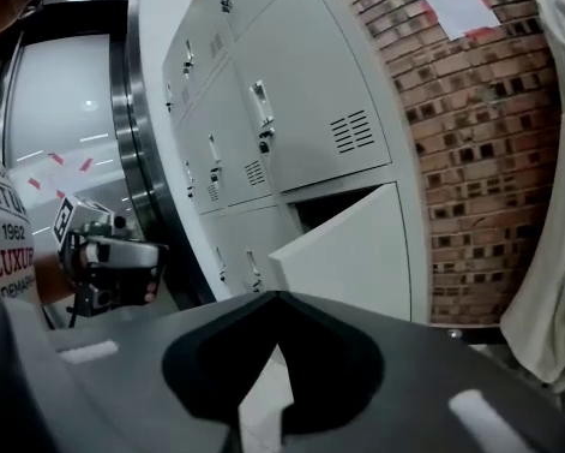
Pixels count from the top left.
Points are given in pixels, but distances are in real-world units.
The distance from the spot at pixel [412, 182] to the spot at pixel [373, 202] is 0.105 meters.
The spot at pixel [276, 120] lies at roughly 0.369 meters from the camera.
The distance between the lens and the spot at pixel [412, 182] is 0.251 meters.
Between the spot at pixel [184, 112] and the spot at pixel [386, 89], the more distant from the lens is the spot at pixel [184, 112].
